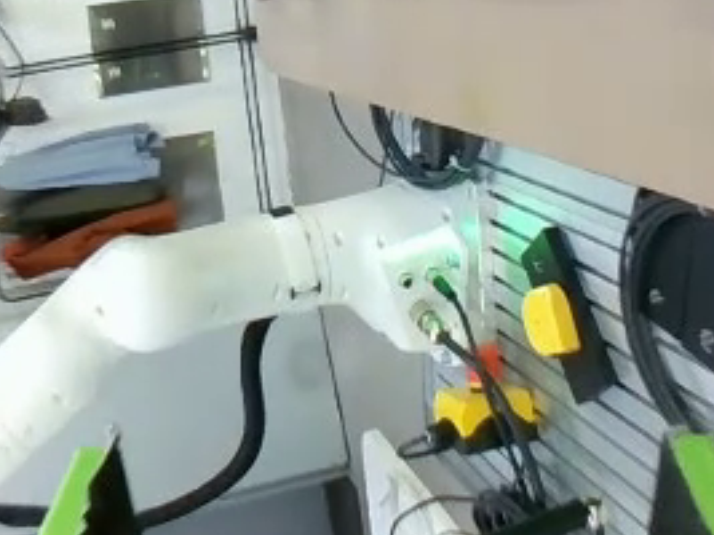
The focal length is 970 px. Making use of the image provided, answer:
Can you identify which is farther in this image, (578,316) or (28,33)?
(28,33)

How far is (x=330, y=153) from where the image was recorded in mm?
3936

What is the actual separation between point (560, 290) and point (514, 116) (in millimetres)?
291

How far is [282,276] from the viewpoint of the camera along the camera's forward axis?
98.5cm

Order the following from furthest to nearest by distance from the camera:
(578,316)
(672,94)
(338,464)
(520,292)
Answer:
(338,464) > (520,292) > (578,316) > (672,94)

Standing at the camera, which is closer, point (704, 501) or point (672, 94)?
point (704, 501)

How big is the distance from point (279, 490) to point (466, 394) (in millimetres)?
4196

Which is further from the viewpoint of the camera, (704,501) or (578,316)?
(578,316)

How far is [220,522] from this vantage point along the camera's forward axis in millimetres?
4963

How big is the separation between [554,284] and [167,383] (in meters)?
3.999

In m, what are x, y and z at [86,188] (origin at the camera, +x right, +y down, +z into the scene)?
(-1.206, -0.340, 4.208)

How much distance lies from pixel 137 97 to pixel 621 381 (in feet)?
12.799

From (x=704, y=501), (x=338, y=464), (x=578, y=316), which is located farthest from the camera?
(x=338, y=464)

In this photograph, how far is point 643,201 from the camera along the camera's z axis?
2.185 ft

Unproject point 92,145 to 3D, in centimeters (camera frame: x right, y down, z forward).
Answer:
(-121.6, -54.5, 431.4)

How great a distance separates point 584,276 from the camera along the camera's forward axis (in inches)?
31.92

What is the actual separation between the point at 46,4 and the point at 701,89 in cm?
423.2

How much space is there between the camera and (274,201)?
4.641 meters

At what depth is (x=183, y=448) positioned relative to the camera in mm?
4723

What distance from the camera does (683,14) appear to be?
0.384 meters

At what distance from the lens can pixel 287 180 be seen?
4630 millimetres

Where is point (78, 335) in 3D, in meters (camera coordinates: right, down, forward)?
(-0.269, 0.068, 0.916)

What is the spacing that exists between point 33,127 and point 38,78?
0.729ft
